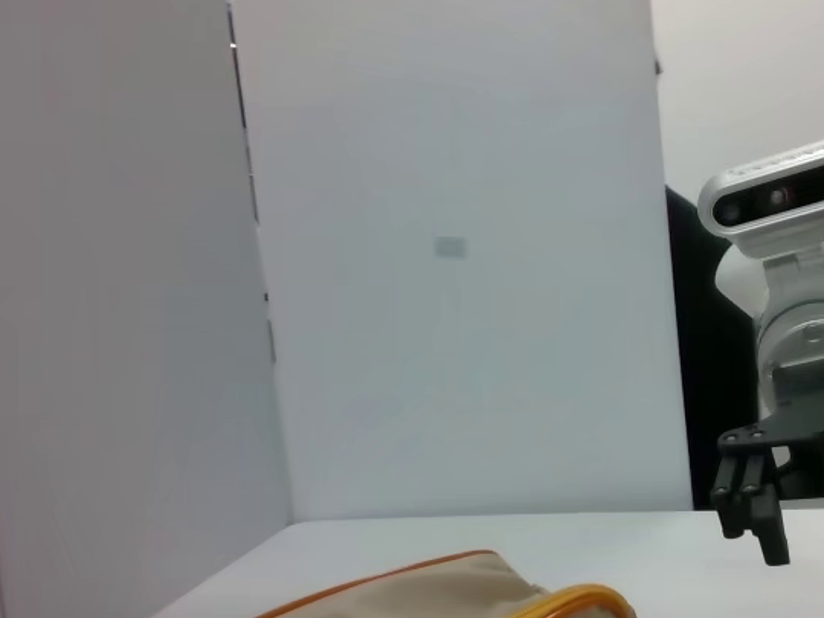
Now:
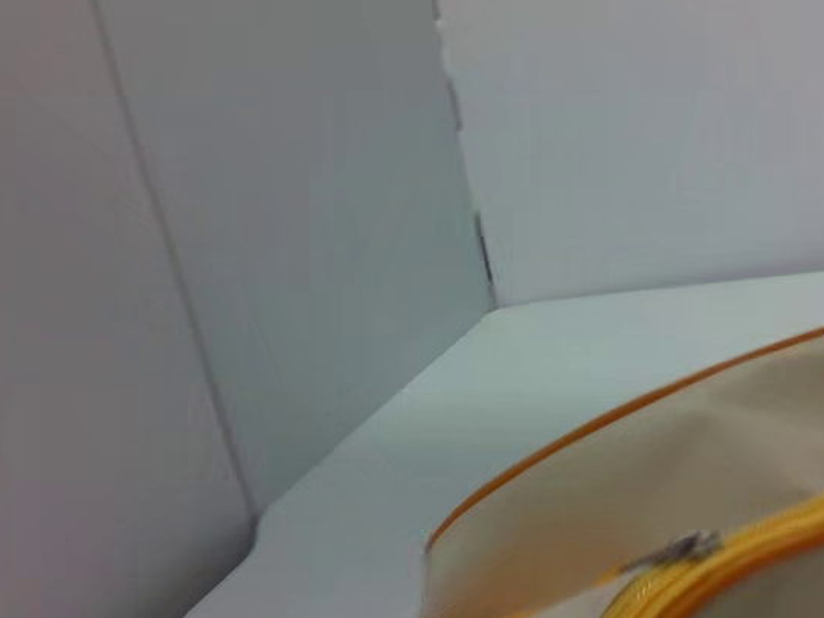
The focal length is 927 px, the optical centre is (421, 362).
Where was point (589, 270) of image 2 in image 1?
[378, 495]
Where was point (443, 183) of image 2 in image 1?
[253, 407]
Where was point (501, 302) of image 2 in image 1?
[298, 518]
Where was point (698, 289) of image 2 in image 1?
[466, 519]
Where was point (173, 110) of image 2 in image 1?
[2, 330]
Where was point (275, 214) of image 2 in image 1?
[84, 424]
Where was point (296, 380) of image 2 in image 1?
[81, 577]
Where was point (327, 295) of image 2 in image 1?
[124, 499]
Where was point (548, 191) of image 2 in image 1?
[347, 422]
